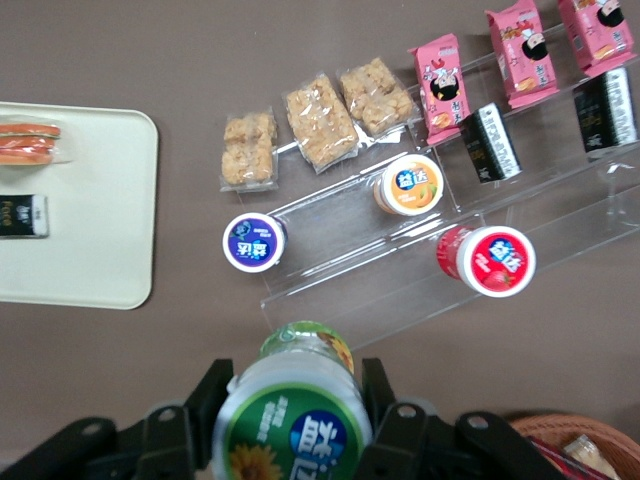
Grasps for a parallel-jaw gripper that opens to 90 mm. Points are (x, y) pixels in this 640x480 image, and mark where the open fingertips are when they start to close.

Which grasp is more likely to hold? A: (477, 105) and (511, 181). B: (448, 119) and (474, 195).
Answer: A

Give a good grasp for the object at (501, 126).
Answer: [[471, 109], [504, 183]]

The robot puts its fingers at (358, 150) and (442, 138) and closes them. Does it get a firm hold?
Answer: No

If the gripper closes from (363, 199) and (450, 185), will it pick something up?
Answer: Yes

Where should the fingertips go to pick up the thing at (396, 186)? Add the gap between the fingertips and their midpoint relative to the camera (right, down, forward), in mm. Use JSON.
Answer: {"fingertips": [[367, 210], [444, 164]], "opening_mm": 88, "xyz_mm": [80, -52, 378]}

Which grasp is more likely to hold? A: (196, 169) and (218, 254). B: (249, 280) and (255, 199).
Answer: B

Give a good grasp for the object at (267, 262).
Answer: [[249, 204], [267, 277]]

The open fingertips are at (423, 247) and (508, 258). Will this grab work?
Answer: No

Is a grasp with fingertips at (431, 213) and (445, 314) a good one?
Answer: No

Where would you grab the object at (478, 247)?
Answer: [[473, 302], [493, 214]]

